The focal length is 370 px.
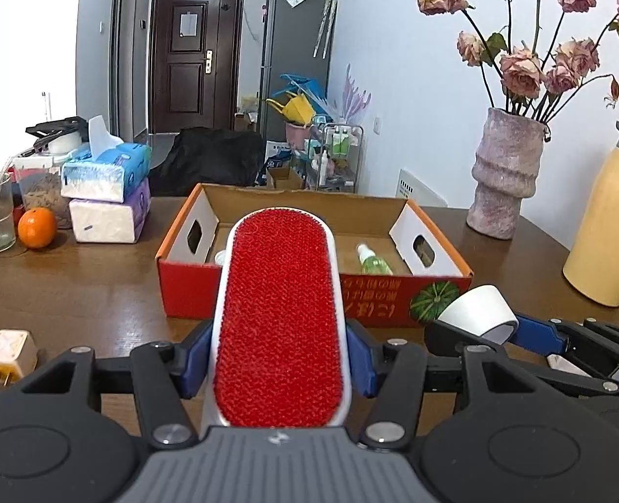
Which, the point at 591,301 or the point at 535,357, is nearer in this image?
the point at 535,357

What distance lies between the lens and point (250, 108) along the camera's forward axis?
13.920 ft

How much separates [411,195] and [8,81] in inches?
115.33

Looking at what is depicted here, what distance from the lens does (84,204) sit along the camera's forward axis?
17.20 inches

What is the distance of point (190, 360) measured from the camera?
10.2 centimetres

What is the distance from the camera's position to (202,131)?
1731 millimetres

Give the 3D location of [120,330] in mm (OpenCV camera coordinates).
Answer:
(-193, 83, 334)

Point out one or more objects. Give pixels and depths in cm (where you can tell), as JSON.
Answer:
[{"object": "yellow jug", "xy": [614, 225]}, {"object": "wooden table", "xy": [38, 293], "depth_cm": 35.2}, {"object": "red cardboard box", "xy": [185, 288], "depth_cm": 34.3}, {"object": "tape", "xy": [480, 312], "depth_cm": 17.6}, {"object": "plug adapter", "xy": [11, 349], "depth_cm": 23.4}]

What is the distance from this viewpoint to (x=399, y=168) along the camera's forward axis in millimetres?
1695

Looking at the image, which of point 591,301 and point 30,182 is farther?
point 591,301

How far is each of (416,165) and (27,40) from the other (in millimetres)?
2800

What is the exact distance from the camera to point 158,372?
0.270 feet

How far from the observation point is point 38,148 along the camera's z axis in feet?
1.464

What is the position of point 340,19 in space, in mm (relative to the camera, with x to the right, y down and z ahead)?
(280, -1817, 2460)

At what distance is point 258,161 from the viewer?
170.5 cm

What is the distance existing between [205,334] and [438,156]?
1.399 meters

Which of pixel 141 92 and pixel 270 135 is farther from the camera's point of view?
pixel 141 92

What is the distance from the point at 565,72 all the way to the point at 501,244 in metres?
0.346
